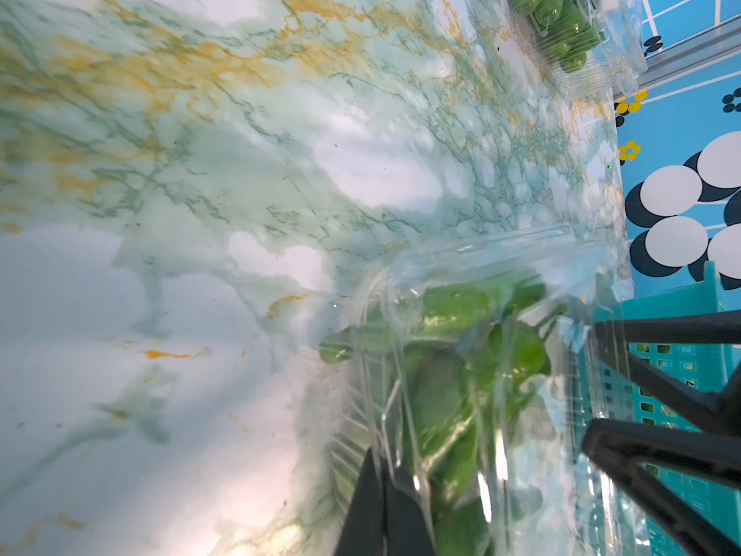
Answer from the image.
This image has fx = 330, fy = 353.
Q: Can you confirm the teal basket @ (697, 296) lies to the right of the end effector? Return a boolean.
A: true
Q: How far ahead of your fingertips is the teal basket, counting only the way the gripper faces, in centimetres?
A: approx. 14.5 centimeters
